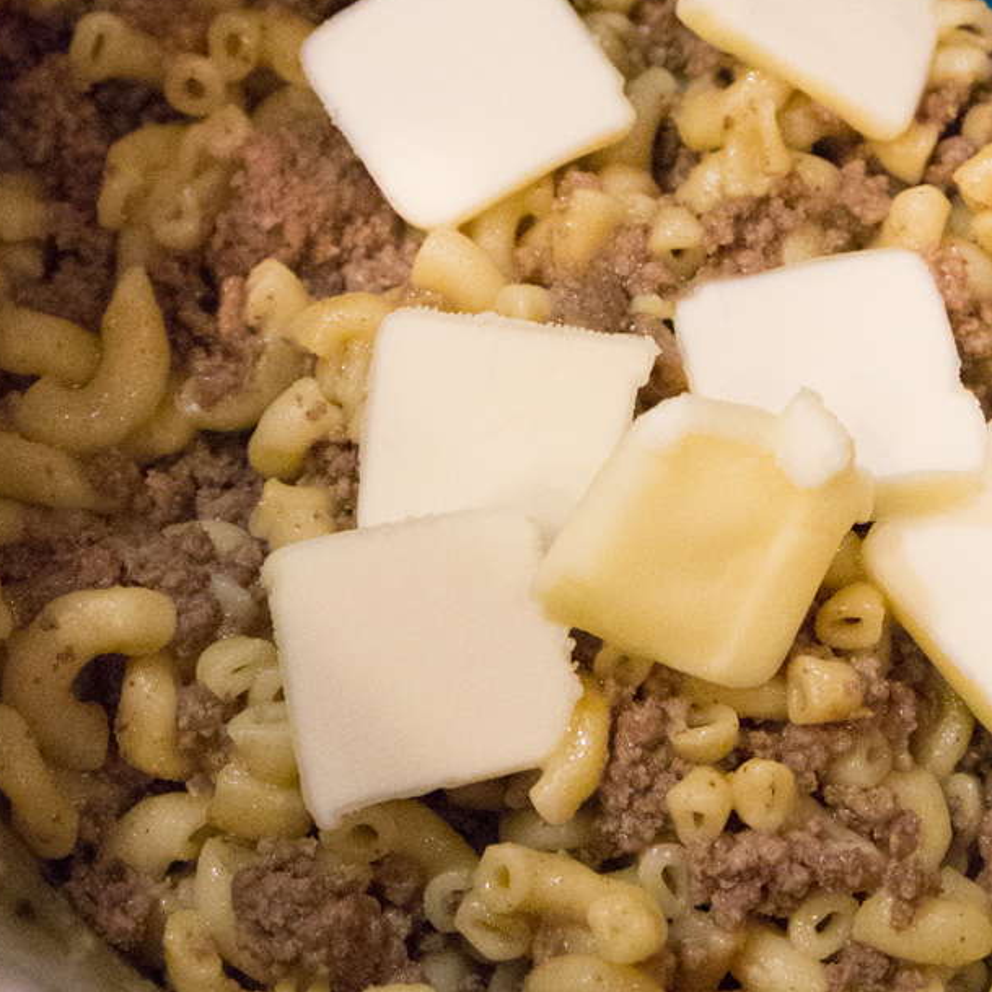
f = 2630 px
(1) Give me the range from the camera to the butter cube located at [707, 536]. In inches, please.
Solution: around 11.5 in
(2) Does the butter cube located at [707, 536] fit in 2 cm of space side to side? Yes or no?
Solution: no
